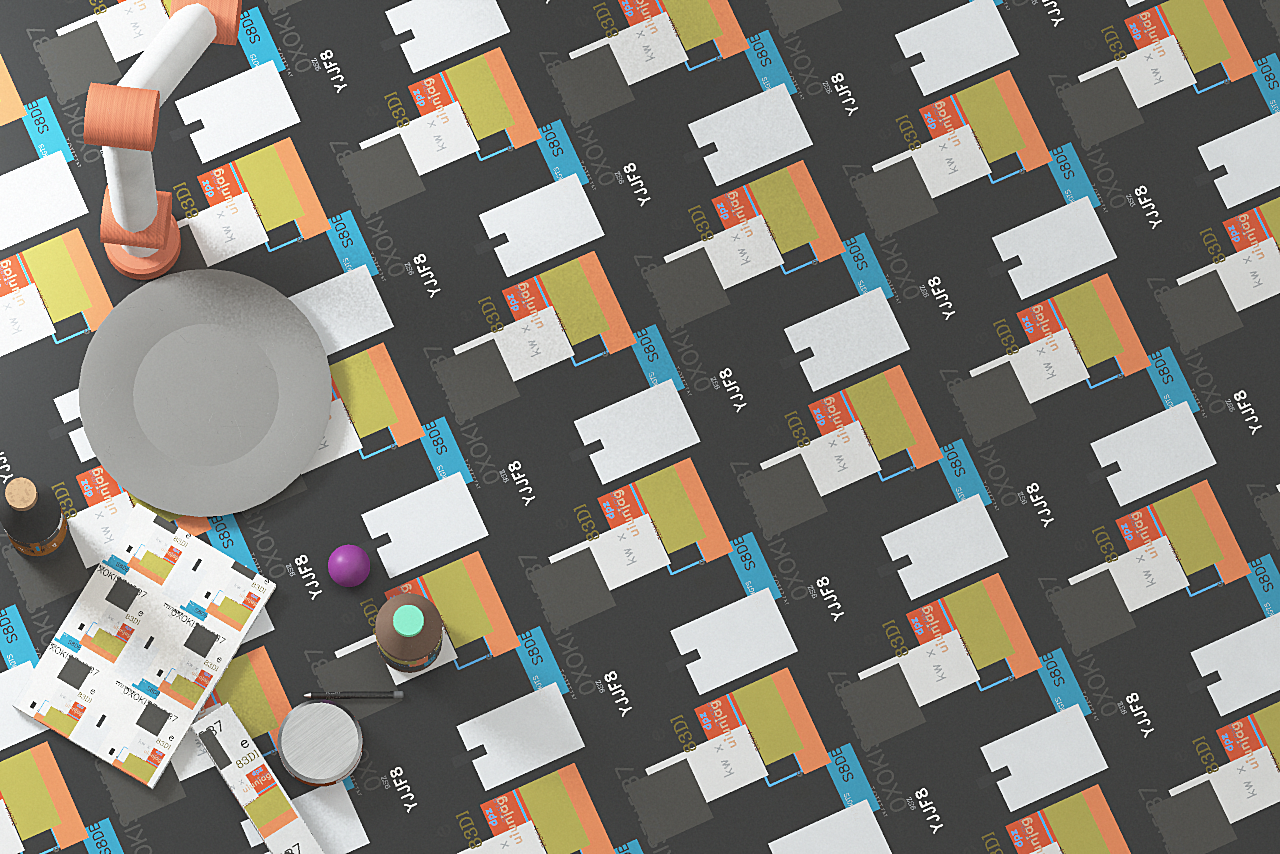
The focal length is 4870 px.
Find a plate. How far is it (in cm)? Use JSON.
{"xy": [205, 392], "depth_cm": 496.5}
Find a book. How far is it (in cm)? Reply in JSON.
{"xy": [144, 646], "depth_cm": 490.2}
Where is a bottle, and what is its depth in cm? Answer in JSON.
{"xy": [34, 520], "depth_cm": 476.5}
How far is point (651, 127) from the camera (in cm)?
504.1
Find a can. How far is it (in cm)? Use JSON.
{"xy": [320, 742], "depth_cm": 486.9}
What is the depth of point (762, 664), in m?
4.937
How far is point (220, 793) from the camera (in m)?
4.891
